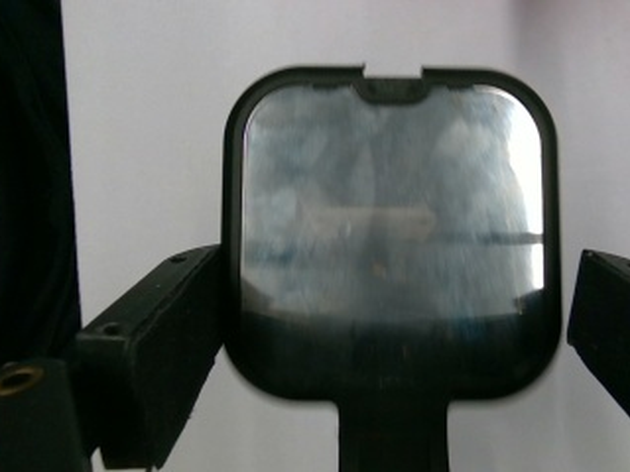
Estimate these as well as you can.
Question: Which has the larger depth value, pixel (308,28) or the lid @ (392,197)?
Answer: Pixel (308,28).

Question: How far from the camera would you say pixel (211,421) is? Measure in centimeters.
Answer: 18 cm.

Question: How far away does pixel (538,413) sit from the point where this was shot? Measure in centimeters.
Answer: 17 cm.

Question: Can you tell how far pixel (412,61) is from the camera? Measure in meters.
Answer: 0.18 m.

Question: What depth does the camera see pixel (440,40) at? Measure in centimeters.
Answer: 18 cm.

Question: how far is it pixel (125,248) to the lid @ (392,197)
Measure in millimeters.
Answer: 142 mm.

